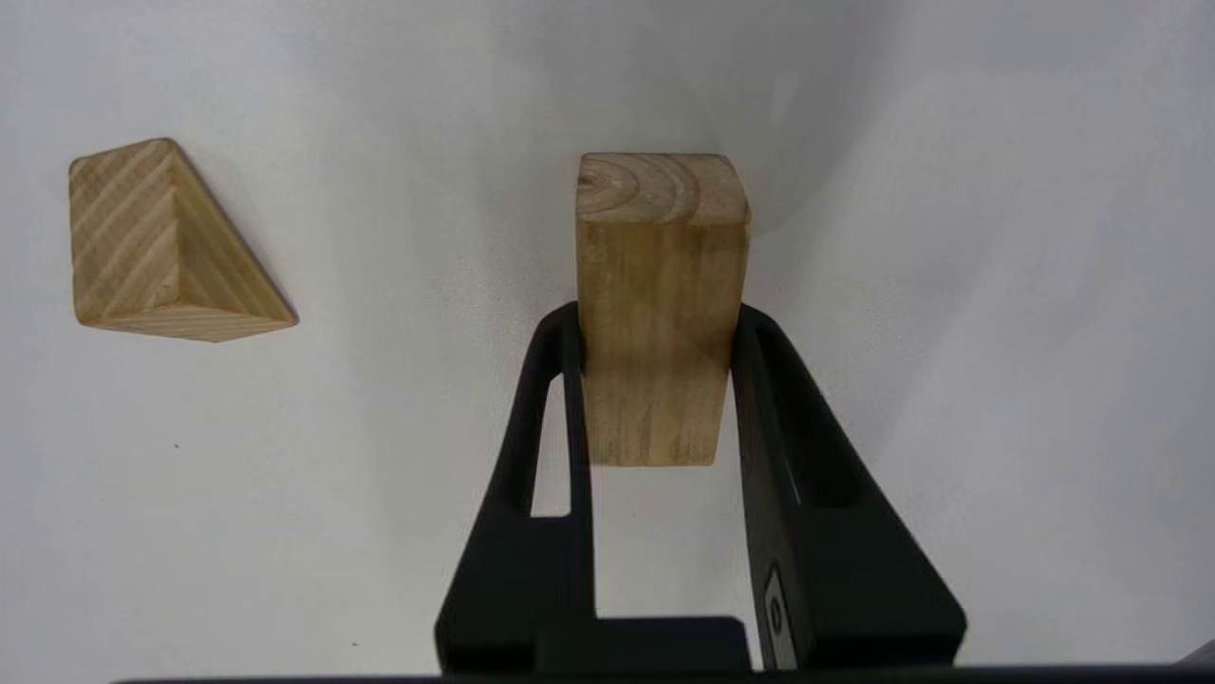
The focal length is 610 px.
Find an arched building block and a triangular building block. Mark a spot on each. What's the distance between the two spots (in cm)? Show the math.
Arched building block: at (662, 246), depth ≈ 10.0 cm
Triangular building block: at (161, 246), depth ≈ 12.1 cm
Offset across the image ≈ 9.8 cm
Depth offset = 12.1 − 10.0 = 2.1 cm
Straight-line distance = √(offset across the image² + depth offset²) = √(9.8² + 2.1²) = 10.0 cm
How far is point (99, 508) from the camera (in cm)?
20.5
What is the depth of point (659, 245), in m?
0.100
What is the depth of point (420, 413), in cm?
17.2
